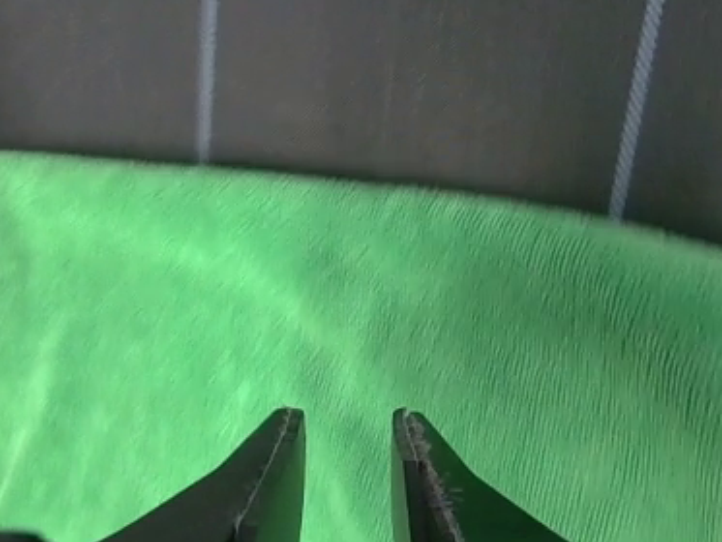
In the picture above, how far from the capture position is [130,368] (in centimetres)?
23.2

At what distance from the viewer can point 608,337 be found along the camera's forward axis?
0.158 m

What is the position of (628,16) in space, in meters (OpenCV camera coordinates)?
(0.051, -0.048, 0.149)

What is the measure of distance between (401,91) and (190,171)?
67 mm

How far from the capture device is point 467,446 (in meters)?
0.178

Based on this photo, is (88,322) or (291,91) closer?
(291,91)

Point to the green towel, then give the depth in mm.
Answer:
(511, 318), 168 mm

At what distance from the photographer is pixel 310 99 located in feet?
0.615

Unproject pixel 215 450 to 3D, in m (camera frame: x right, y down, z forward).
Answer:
(-0.042, 0.052, 0.217)

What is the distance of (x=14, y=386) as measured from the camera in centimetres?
25.8

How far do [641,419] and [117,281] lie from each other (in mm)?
155

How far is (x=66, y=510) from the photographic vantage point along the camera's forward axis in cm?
24.8

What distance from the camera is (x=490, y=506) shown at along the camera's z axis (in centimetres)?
9.3

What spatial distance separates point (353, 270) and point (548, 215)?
50mm

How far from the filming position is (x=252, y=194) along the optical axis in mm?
200

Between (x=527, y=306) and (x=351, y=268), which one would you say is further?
(x=351, y=268)

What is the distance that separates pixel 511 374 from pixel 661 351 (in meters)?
0.033

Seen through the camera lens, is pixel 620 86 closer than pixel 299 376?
Yes
